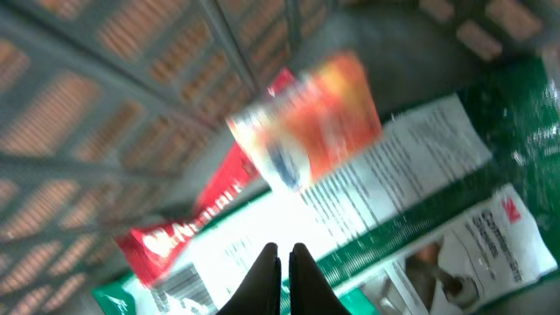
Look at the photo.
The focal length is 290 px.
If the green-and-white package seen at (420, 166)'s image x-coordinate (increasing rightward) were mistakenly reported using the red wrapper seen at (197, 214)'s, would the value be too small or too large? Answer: Too small
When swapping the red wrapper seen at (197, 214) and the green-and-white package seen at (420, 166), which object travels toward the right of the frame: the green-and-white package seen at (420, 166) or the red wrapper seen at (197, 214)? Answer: The red wrapper
